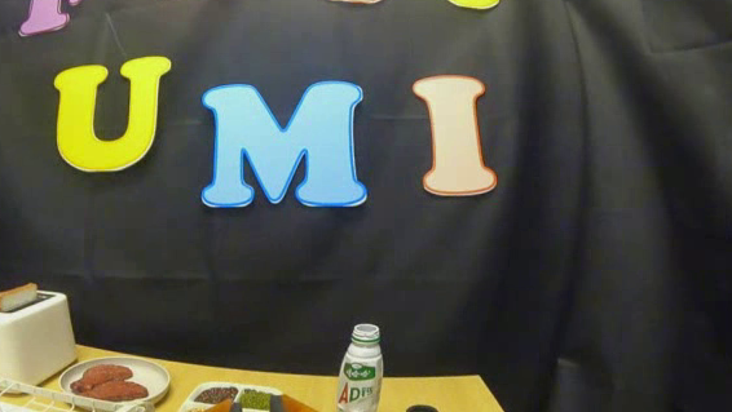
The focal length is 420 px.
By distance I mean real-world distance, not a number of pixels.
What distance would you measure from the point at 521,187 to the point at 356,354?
586 mm

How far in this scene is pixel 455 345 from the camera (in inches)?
35.29

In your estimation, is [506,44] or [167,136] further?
[506,44]

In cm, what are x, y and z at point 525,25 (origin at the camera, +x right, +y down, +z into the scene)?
(42.2, -50.6, 90.9)

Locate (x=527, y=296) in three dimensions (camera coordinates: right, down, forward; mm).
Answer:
(376, 222, 899)

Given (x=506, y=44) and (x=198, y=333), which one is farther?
(x=506, y=44)

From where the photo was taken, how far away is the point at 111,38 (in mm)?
801

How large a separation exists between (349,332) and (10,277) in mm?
836

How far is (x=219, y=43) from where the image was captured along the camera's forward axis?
838 mm

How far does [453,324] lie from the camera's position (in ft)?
2.925

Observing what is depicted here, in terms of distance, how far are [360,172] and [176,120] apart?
0.410 meters

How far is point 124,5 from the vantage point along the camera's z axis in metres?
0.806

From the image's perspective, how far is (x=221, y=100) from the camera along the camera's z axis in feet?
2.747

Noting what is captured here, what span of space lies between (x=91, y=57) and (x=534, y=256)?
3.771ft

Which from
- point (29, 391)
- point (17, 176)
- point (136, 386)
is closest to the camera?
point (29, 391)

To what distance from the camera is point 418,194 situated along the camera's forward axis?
888mm

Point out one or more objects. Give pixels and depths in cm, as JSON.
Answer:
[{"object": "bottle", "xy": [361, 381], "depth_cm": 52.3}, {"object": "white toaster", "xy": [20, 337], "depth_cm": 48.3}]

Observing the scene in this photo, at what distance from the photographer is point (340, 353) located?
0.865 meters
